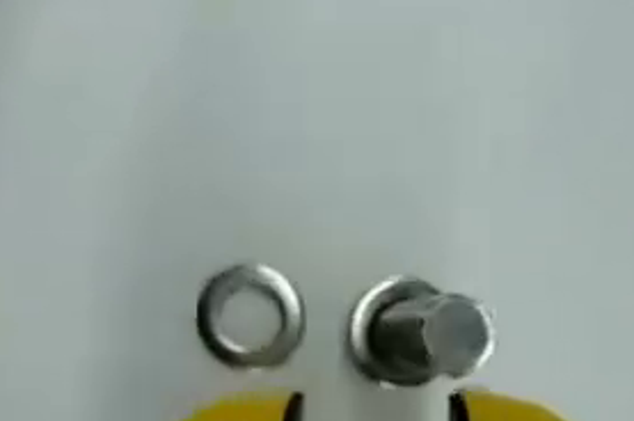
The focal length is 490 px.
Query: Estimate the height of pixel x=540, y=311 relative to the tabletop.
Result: Its height is 0.0 cm.
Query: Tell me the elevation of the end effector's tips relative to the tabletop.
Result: The drop is 3.0 cm.
